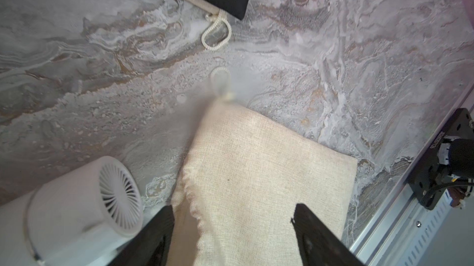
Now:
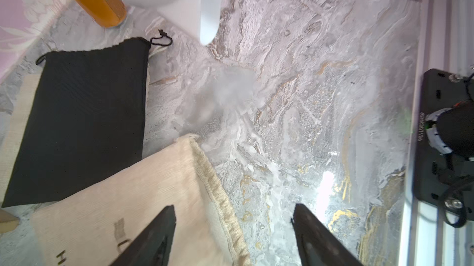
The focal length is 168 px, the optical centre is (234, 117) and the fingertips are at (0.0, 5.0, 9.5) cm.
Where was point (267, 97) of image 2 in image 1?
[365, 38]
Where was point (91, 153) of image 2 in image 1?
out of view
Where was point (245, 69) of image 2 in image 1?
out of view
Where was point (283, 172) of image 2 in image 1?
[346, 107]
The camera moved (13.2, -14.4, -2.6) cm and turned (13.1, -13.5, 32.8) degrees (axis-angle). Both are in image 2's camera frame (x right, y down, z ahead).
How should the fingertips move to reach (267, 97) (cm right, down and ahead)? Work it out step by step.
In image 1: (365, 38)
Lens distortion: small
With the camera's turn undone = (365, 38) rotated by (-13.1, 13.5, -32.8) degrees = (353, -1)
Parallax in y = -1 - 97 = -98 px
Pixels from centre = -1 - 117 = -118 px
Depth = (focal length * move down - pixels from centre * move ahead) / parallax = (168 * (-14.4) - (-118) * (-2.6)) / (-98) = (-2419.2 - 306.8) / (-98) = -2726 / (-98) = 27.8 cm
Right of the camera: about 5.4 cm
Down from the camera: about -3.1 cm
From the fingertips = (right, down, depth) - fingertips = (5.4, -3.1, 27.8) - (0.0, 5.0, 9.5) = (5.4, -8.1, 18.3) cm
Between the fingers? no
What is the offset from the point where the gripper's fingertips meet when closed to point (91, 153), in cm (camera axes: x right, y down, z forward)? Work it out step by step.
In image 1: out of view, so can't triangulate
Estimated depth: about 25.2 cm
Right of the camera: about -21.5 cm
Down from the camera: about 5.1 cm
From the fingertips = (right, down, depth) - fingertips = (-21.5, 5.1, 25.2) - (0.0, 5.0, 9.5) = (-21.5, 0.1, 15.7) cm
Between the fingers? no
